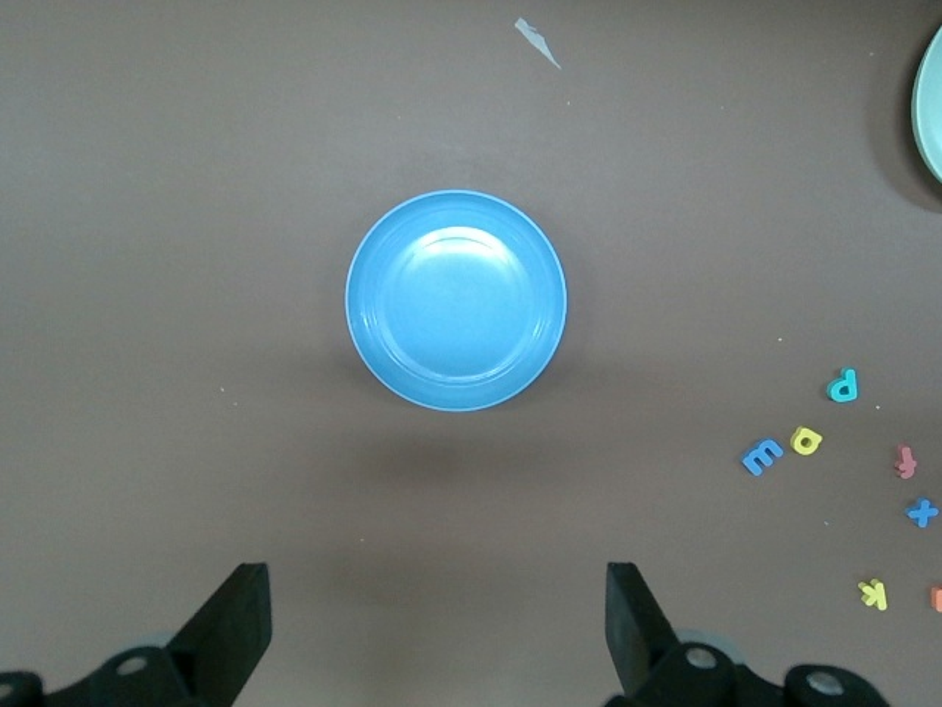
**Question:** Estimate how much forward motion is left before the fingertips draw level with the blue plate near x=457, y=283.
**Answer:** Roughly 369 mm ahead of the tips.

